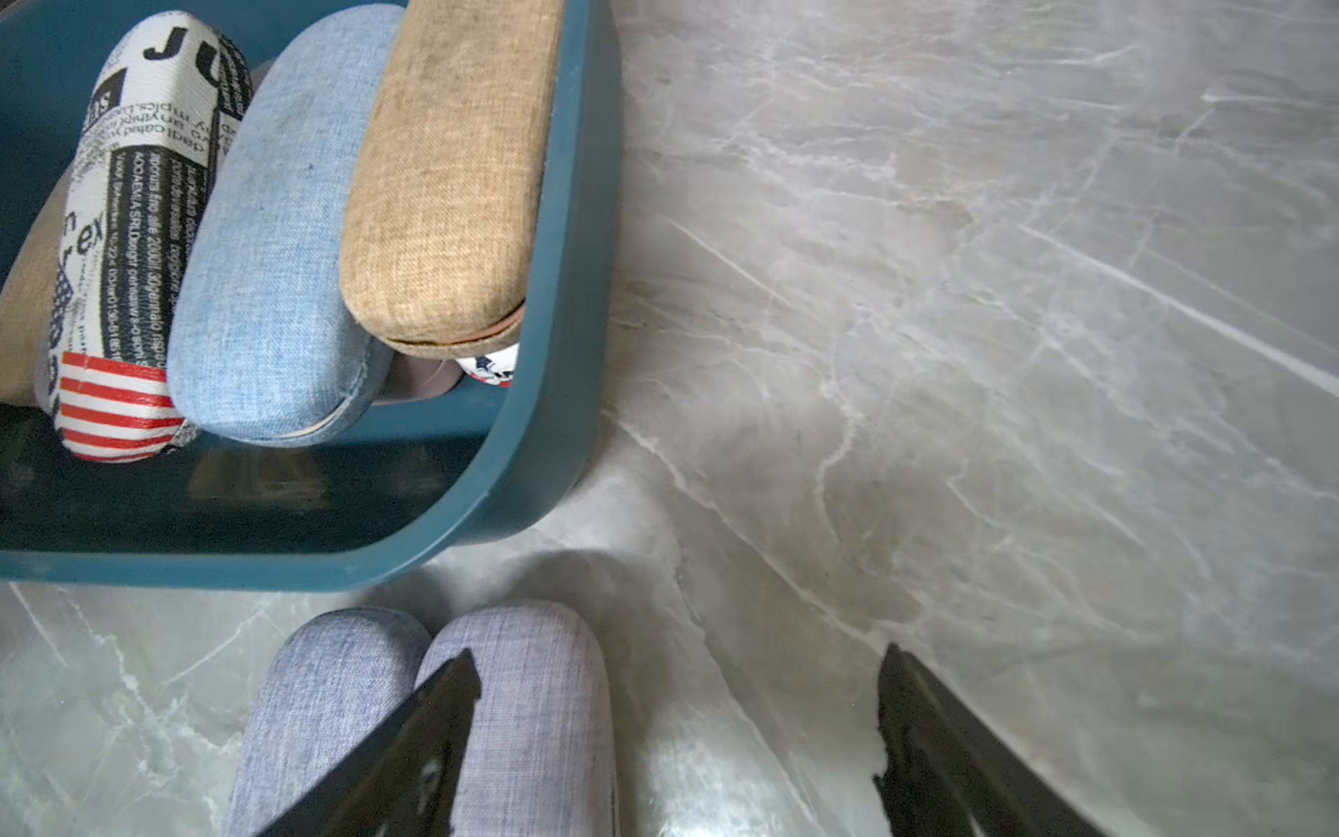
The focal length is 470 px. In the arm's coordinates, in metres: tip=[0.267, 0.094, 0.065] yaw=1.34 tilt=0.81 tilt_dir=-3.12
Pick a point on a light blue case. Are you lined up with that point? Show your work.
Light blue case: pixel (276, 367)
Going straight down, the gripper lands at: (715, 648)
Gap right in the picture ≈ -0.110 m
Gap up in the picture ≈ 0.071 m
Picture right, in the arm's axes = (cos(yaw), sin(yaw)) = (cos(1.34), sin(1.34)) = (0.229, 0.973)
Picture up, in the arm's axes = (-sin(yaw), cos(yaw)) = (-0.973, 0.229)
Move = gap right · picture right + gap up · picture up = -0.110 · (0.229, 0.973) + 0.071 · (-0.973, 0.229) = (-0.094, -0.091) m
Target = tip + move = (0.267, 0.094) + (-0.094, -0.091) = (0.173, 0.003) m
Distance to move = √((-0.094)² + (-0.091)²) = 0.131 m
Lined up (within 0.02 m)? 0.131 ≥ 0.02, so no
